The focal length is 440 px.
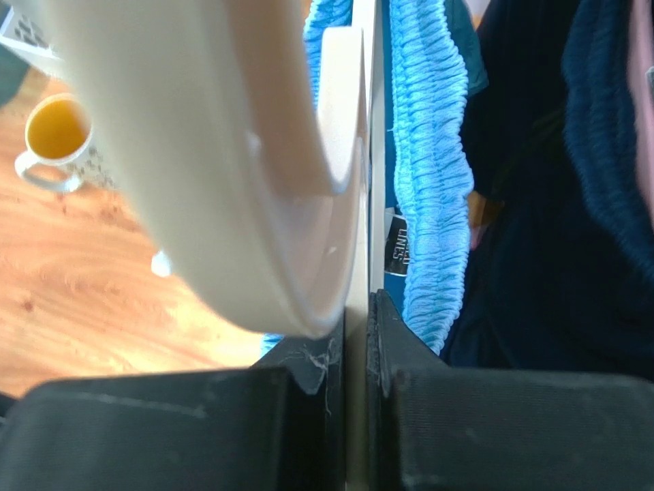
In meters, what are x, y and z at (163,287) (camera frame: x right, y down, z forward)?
(-0.221, 0.057, 0.618)

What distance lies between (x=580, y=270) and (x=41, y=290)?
0.676 metres

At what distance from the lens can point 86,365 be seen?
614 mm

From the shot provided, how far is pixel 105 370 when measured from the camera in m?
0.609

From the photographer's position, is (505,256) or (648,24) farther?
(505,256)

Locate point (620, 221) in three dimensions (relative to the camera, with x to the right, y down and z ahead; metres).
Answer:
(0.139, -0.011, 0.195)

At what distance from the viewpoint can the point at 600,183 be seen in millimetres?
200

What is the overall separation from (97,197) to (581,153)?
25.35 inches

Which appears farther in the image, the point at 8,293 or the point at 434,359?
the point at 8,293

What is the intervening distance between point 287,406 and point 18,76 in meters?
0.855

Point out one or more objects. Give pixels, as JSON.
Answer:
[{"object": "cream hanger", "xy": [240, 154]}, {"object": "shorts", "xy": [430, 154]}]

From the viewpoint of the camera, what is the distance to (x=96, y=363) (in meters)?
0.613

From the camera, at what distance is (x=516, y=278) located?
0.392 m

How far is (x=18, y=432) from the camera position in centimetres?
3.4

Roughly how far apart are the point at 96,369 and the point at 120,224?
0.200 meters

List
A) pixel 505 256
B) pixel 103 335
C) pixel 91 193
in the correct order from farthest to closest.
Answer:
pixel 91 193 > pixel 103 335 > pixel 505 256

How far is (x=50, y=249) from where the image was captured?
0.656 m

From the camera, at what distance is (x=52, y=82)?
0.710 m
